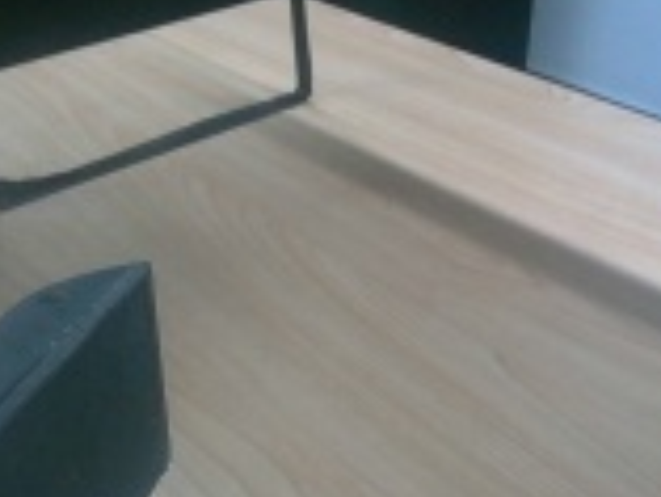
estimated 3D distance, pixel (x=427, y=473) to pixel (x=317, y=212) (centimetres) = 23.1
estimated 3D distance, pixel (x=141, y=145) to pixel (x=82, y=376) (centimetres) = 59.3
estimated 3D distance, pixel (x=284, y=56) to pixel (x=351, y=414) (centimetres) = 47.2
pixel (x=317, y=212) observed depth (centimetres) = 57.8
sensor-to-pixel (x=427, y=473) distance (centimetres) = 38.4
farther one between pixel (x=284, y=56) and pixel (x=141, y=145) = pixel (x=284, y=56)
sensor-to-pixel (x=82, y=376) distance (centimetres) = 8.4
